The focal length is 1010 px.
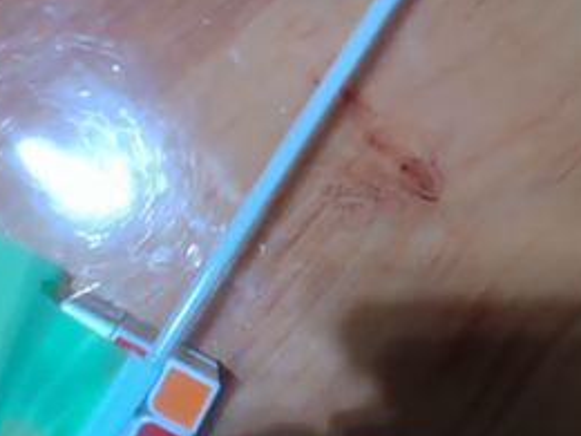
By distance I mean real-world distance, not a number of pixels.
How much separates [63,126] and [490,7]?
0.518 ft

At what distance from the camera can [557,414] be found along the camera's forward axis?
37.1 centimetres

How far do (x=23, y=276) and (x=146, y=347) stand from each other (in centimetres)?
7.6

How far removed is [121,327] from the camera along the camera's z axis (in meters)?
0.303

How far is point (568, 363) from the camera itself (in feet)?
1.219

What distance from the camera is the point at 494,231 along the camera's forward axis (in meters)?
0.370

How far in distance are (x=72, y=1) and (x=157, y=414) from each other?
0.501 ft

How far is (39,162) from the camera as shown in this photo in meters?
0.356

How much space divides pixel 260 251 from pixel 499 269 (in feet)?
0.281

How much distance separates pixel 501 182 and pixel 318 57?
79 millimetres

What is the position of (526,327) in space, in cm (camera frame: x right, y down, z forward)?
(8.4, 3.9, 37.1)

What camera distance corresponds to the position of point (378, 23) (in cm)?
36.2

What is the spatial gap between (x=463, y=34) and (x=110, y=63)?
126mm

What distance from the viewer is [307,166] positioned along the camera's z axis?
36.5cm

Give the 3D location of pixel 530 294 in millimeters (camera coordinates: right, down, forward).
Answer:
(85, 27, 371)

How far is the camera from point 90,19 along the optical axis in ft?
1.177

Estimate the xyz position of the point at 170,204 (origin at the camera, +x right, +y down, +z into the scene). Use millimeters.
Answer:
(-43, -5, 360)

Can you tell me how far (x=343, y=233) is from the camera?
365mm
